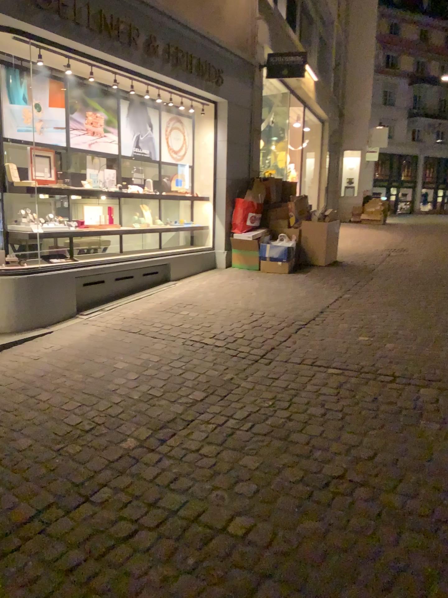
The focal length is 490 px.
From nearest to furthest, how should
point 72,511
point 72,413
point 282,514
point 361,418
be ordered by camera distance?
point 282,514 → point 72,511 → point 361,418 → point 72,413

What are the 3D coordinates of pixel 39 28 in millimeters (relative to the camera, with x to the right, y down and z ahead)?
(-1449, -2087, 3898)

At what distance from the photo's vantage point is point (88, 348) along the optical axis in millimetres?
3902

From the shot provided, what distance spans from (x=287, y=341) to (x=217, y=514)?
6.94 ft

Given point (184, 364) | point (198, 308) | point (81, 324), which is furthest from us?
point (198, 308)

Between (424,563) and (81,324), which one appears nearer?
(424,563)

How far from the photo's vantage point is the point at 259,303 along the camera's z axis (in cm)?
499

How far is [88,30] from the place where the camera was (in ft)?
14.2

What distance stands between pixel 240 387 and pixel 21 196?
9.26ft

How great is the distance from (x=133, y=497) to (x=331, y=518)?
2.79ft

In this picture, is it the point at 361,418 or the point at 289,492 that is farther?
the point at 361,418

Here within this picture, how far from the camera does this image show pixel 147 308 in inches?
193

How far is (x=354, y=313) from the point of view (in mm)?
4605

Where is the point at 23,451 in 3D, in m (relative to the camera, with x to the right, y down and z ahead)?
(-1.03, 0.81, 2.54)

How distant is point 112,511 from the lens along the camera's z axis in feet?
6.82

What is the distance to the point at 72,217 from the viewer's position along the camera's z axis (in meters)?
4.92

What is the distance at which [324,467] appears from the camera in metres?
2.25

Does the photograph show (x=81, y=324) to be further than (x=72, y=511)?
Yes

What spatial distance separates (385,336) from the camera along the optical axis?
3.94m

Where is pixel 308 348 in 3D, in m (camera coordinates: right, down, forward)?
(0.66, 0.43, 3.81)

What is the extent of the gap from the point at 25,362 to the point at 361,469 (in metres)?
2.53

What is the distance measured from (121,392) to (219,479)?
45.2 inches

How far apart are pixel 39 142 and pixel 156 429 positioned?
317 cm
